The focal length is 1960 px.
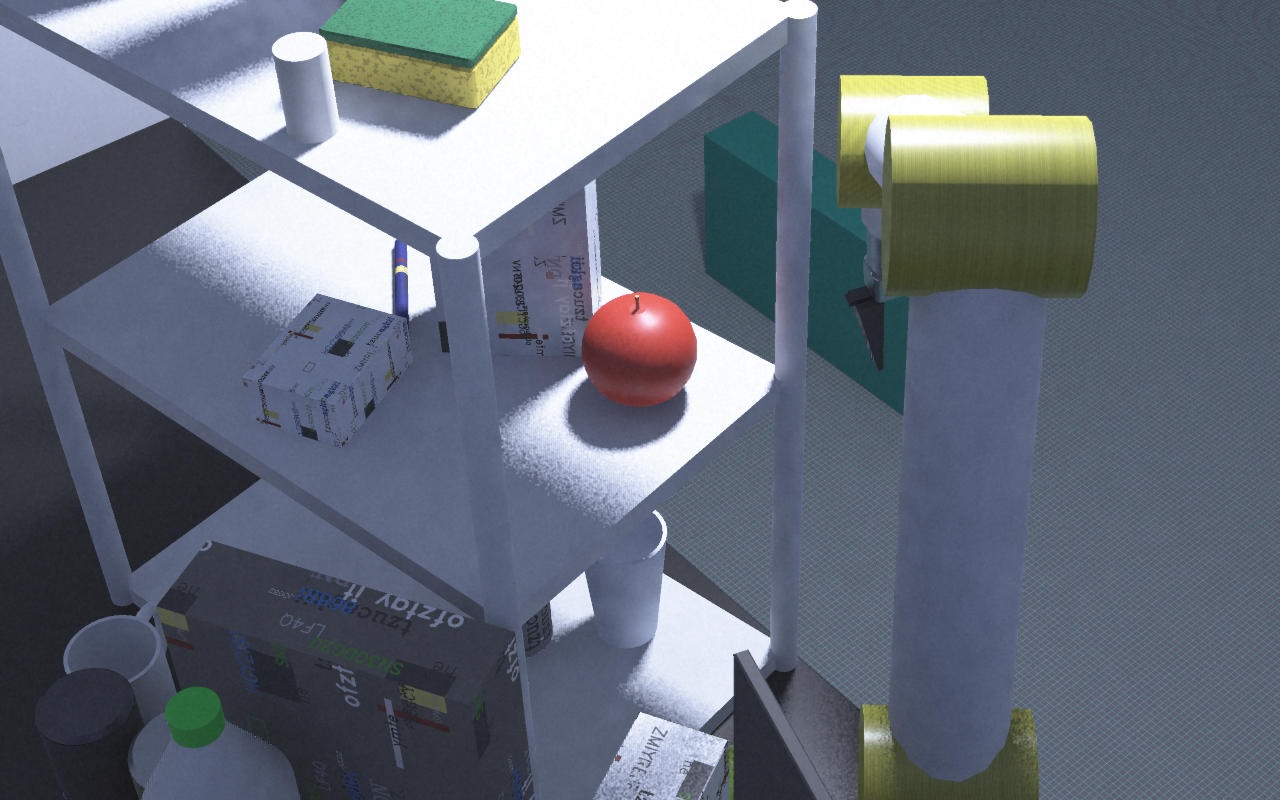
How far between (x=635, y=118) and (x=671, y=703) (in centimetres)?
55.0

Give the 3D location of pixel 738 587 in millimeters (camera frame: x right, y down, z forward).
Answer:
(136, 260, 2713)

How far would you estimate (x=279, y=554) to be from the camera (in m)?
1.56

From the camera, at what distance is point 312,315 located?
1283 mm

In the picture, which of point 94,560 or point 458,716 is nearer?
point 458,716

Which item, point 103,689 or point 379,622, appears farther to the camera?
point 103,689

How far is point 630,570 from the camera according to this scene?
140.2 centimetres

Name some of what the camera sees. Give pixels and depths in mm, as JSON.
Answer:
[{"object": "can", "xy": [90, 733], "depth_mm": 1297}, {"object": "pen", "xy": [401, 280], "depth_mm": 1355}]

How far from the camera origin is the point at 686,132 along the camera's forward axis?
138.90 inches

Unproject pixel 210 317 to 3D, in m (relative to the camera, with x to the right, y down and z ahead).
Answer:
(-0.295, -0.057, 1.347)

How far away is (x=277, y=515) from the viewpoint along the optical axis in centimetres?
158.8

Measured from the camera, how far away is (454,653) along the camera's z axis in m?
1.10

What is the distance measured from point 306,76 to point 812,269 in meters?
2.02

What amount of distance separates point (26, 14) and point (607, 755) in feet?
2.10

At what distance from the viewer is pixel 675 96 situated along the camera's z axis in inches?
40.98

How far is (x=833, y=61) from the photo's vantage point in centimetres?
368.3

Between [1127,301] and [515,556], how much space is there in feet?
7.08

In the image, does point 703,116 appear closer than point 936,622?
No
